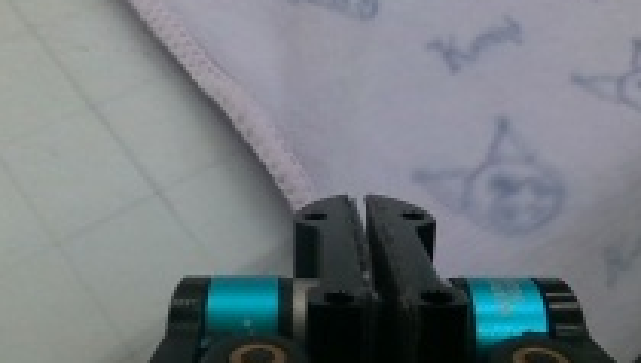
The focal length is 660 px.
Find the distance between pixel column 383, row 172 and the camera. Answer in m. Roughly is fine.
0.12
How far away from the viewer does pixel column 328, row 117 sit in m? Roughly is fine.
0.13
Less than 0.076 m from the camera: is that where pixel column 386, row 126 is?
no
Need the closer of pixel column 111, row 71 and pixel column 331, row 199 to the camera.
pixel column 331, row 199
Distance of pixel column 328, row 163 from the lens in m? Roughly is fine.
0.12
